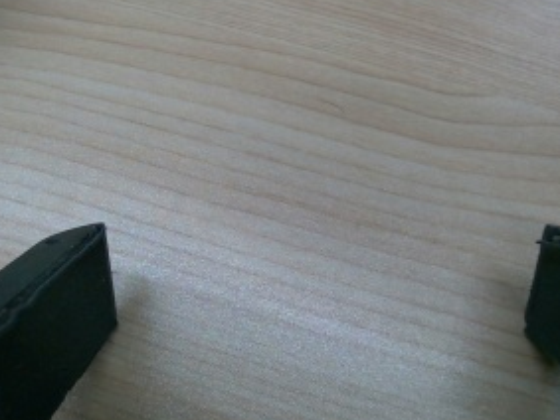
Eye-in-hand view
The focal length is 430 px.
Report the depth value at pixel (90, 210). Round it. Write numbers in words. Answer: Eleven centimetres.
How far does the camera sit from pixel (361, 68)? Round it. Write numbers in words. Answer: Thirteen centimetres.
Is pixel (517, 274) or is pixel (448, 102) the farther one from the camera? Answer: Pixel (448, 102).
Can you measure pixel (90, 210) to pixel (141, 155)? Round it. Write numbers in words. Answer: Two centimetres.
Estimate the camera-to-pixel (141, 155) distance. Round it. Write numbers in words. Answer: Twelve centimetres.
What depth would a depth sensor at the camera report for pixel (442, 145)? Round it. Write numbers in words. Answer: Twelve centimetres.
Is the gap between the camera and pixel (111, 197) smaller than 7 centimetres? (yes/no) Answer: No.
